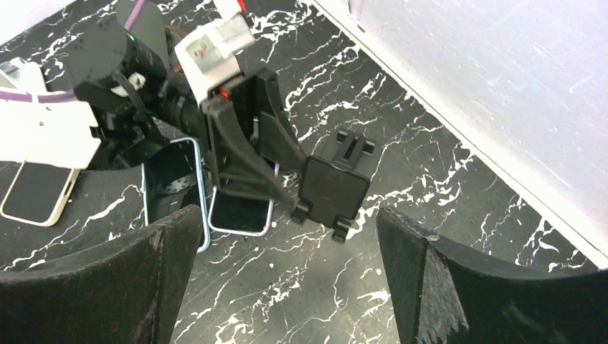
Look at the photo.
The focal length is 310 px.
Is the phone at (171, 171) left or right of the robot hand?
left

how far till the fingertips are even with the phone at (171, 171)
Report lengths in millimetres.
180

